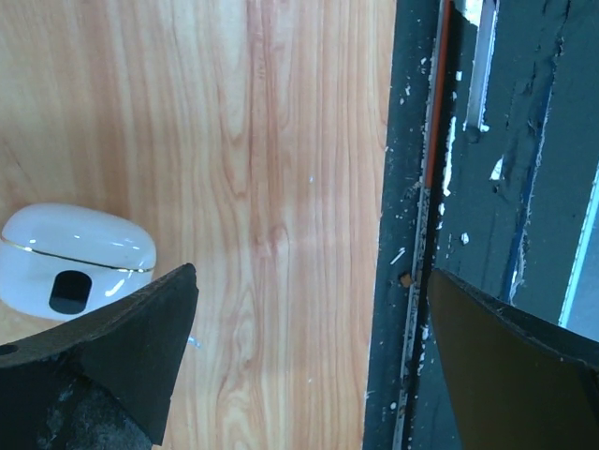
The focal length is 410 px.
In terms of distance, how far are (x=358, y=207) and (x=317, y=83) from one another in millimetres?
64

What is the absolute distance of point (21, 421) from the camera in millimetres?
62

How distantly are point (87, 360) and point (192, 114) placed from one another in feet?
0.377

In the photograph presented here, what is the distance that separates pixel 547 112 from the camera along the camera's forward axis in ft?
0.734

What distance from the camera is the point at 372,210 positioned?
0.211m

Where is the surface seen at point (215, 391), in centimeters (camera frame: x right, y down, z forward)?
(-4.4, 8.8, 21.5)

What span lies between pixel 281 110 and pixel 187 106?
1.56 inches

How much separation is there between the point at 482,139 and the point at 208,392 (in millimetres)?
202

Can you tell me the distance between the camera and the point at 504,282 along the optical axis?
25.9cm

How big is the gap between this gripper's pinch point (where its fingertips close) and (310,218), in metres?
0.056

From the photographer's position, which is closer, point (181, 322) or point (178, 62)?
point (181, 322)

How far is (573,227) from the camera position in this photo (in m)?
0.261

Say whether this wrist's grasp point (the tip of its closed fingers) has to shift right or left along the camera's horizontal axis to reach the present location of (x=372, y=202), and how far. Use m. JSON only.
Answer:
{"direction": "right", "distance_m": 0.033}

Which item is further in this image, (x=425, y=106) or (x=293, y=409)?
(x=293, y=409)

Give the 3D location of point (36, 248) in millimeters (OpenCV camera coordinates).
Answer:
(-94, 9, 147)

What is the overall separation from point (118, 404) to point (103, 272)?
7.6cm

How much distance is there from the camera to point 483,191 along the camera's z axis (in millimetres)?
231

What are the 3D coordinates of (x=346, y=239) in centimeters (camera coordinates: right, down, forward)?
(2.5, 0.8, 21.1)

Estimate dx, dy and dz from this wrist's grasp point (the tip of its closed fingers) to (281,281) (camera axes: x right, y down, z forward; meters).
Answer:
(-0.014, 0.010, 0.058)

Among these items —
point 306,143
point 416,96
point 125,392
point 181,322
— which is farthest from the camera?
point 416,96

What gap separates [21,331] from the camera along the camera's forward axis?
174 millimetres

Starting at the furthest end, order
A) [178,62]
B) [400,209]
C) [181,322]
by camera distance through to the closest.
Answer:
[400,209]
[178,62]
[181,322]

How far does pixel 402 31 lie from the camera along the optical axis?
0.197 metres

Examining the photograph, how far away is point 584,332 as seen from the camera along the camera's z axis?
0.304m

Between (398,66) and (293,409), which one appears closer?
(398,66)

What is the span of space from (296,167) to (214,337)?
95 millimetres

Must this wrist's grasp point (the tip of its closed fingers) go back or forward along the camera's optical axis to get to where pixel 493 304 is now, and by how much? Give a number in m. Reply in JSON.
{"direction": "back", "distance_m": 0.042}
